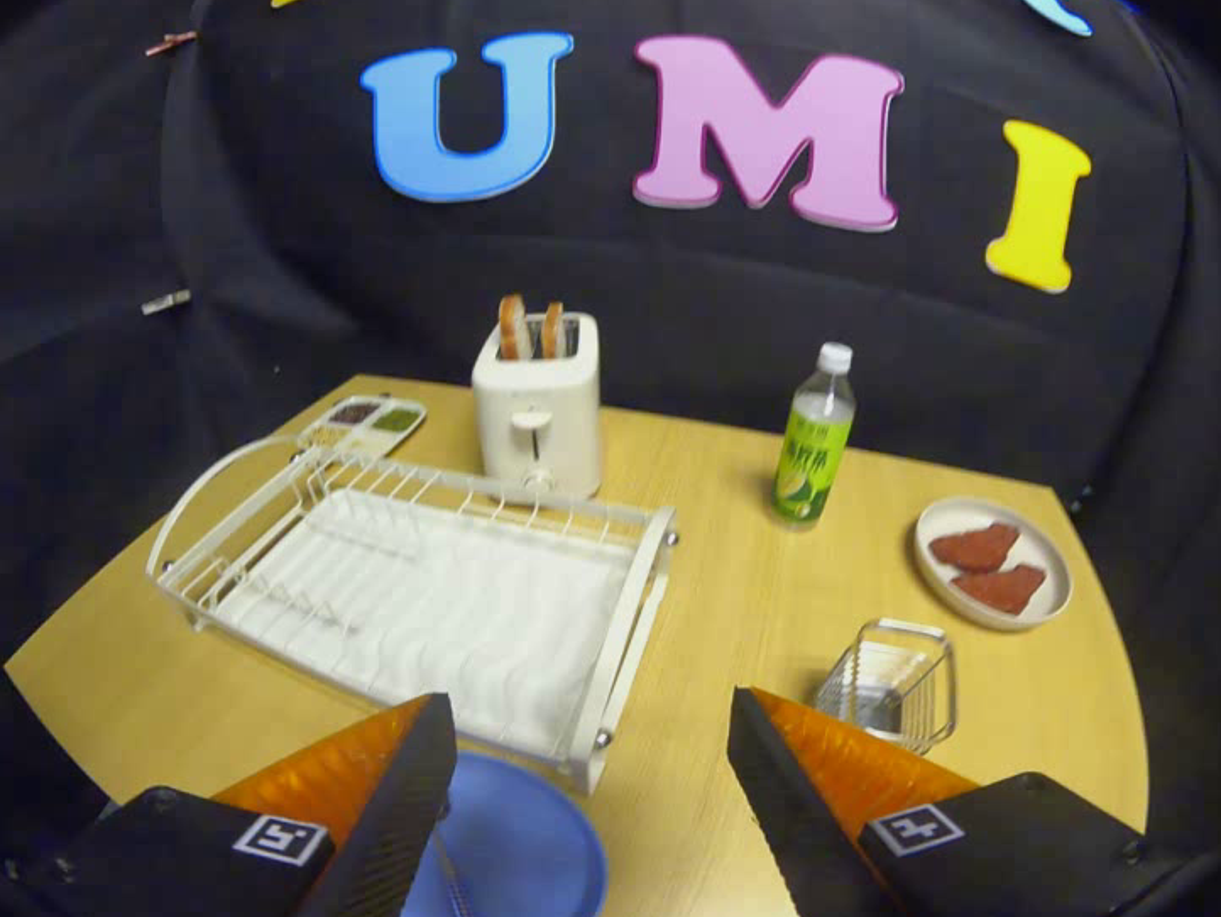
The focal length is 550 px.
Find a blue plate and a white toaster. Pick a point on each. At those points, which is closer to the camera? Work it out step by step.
Blue plate: at (525, 848), depth: about 27.2 cm
White toaster: at (540, 442), depth: about 52.5 cm
Depths: 27.2 < 52.5
Answer: blue plate
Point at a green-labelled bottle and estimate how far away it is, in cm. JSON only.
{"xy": [819, 428], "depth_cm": 47.9}
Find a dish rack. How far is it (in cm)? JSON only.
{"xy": [413, 577], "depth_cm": 47.5}
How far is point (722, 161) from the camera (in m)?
0.57
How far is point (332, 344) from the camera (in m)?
0.88
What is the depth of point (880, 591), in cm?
47.2
